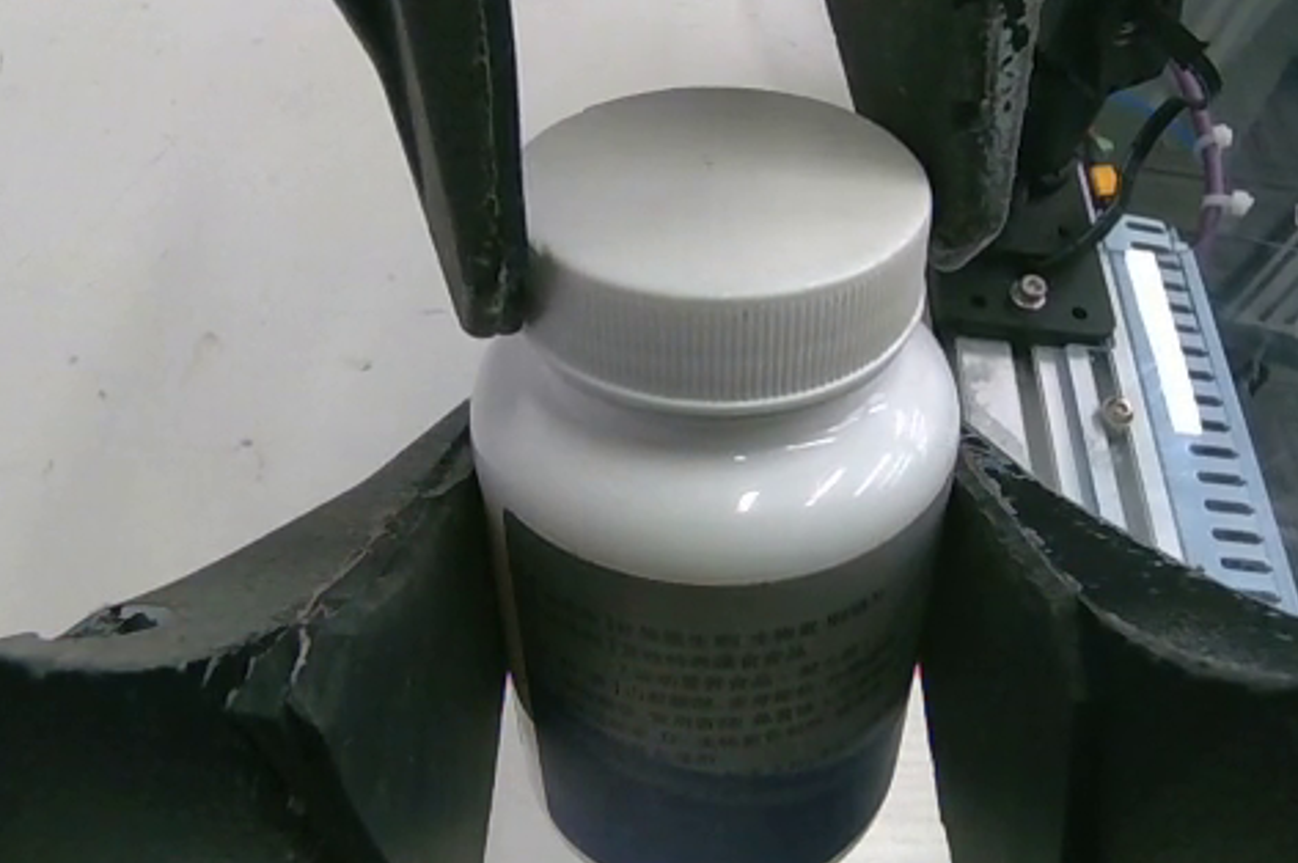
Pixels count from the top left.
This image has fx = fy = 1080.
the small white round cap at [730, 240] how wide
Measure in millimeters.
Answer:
33 mm.
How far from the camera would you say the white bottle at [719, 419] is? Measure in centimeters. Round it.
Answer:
9 cm.
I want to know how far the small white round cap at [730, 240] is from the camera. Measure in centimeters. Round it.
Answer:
9 cm.
